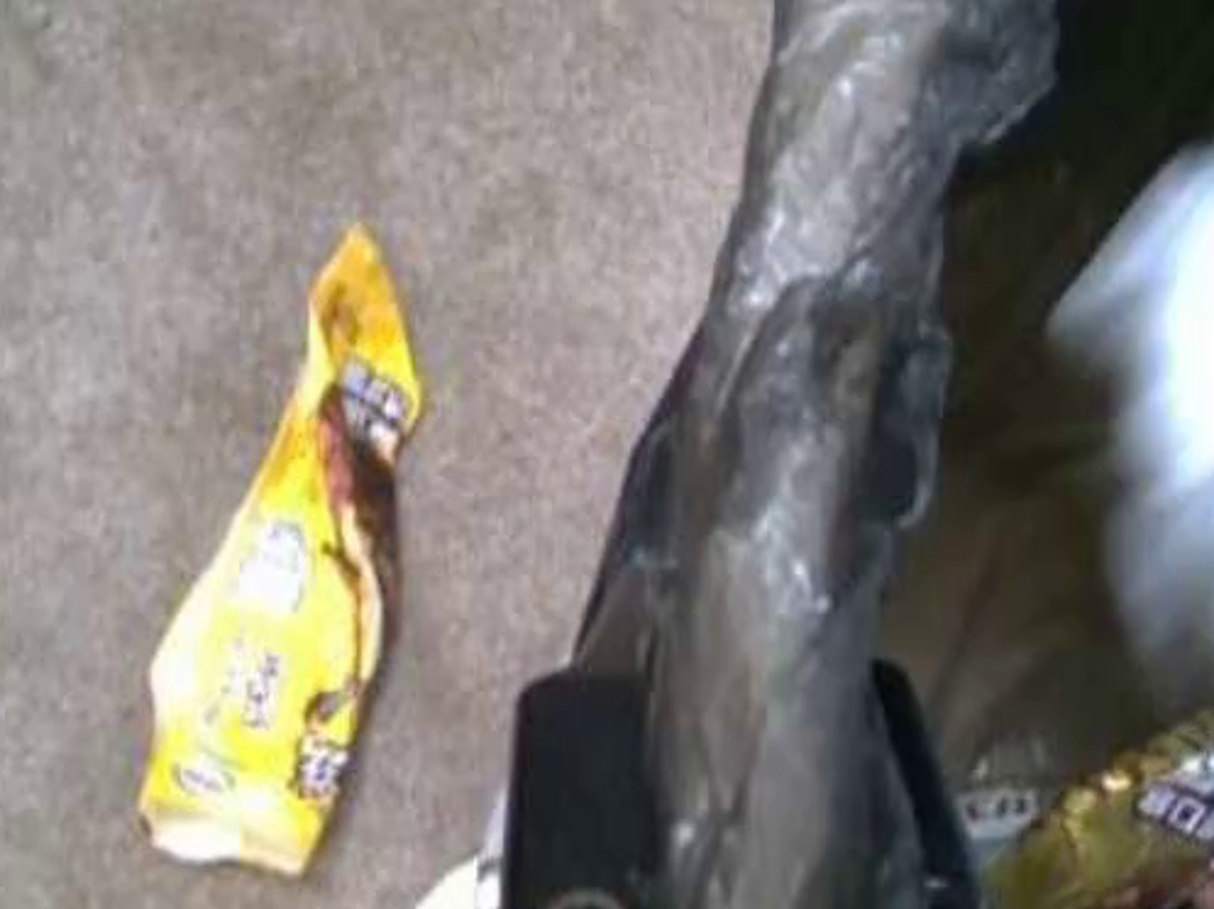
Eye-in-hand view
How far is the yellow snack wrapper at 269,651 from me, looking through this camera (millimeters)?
450 millimeters
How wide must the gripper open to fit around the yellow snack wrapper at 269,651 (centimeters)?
6.8 centimeters
